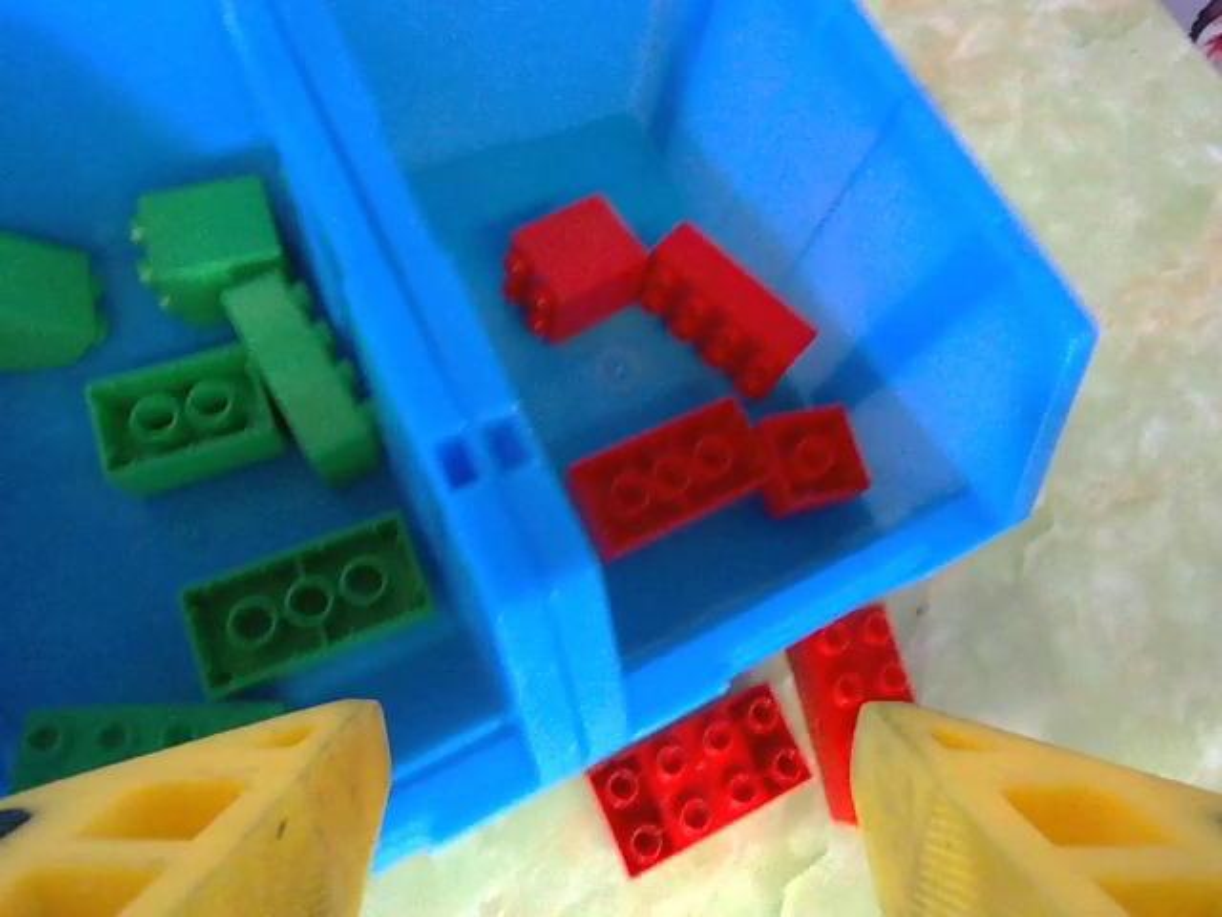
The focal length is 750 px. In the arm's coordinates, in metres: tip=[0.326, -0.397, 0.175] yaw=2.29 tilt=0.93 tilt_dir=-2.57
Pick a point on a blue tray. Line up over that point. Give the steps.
Blue tray: at (552, 669)
Where the gripper would land: (554, 726)
Offset right in the image: about -0.002 m
Offset up in the image: about 0.010 m
Image right, in the arm's axes = (cos(yaw), sin(yaw)) = (cos(2.29), sin(2.29)) = (-0.659, 0.752)
Image up, in the arm's axes = (-sin(yaw), cos(yaw)) = (-0.752, -0.659)
Move = offset right * image right + offset up * image up = -0.002 * (-0.659, 0.752) + 0.010 * (-0.752, -0.659) = (-0.006, -0.008) m
Target = tip + move = (0.326, -0.397) + (-0.006, -0.008) = (0.320, -0.405) m
Distance to move = sqrt((-0.006)^2 + (-0.008)^2) = 0.010 m
Already lined up (within 0.02 m)? 0.010 < 0.02, so yes
